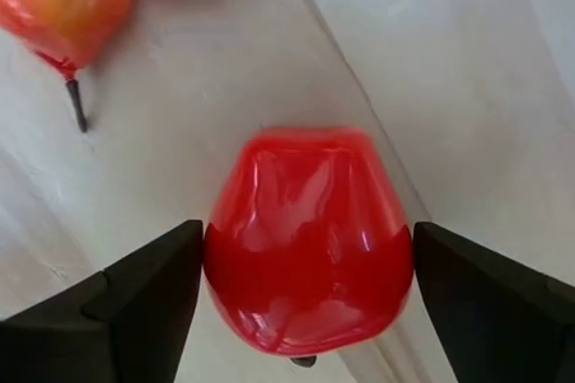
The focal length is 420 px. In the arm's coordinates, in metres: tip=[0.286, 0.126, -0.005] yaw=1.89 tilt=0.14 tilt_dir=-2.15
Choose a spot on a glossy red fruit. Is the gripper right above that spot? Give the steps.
Glossy red fruit: pixel (308, 242)
Going straight down, the gripper lands at: (311, 238)
Error right in the image ≈ -0.001 m
Error up in the image ≈ 0.007 m
Image right, in the arm's axes = (cos(yaw), sin(yaw)) = (cos(1.89), sin(1.89)) = (-0.314, 0.949)
Image up, in the arm's axes = (-sin(yaw), cos(yaw)) = (-0.949, -0.314)
Move = error right × image right + error up × image up = -0.001 × (-0.314, 0.949) + 0.007 × (-0.949, -0.314) = (-0.006, -0.003) m
Goal = tip + move = (0.286, 0.126) + (-0.006, -0.003) = (0.280, 0.123) m
Length of the move = √((-0.006)² + (-0.003)²) = 0.007 m
Lined up (within 0.02 m)? 0.007 < 0.02, so yes
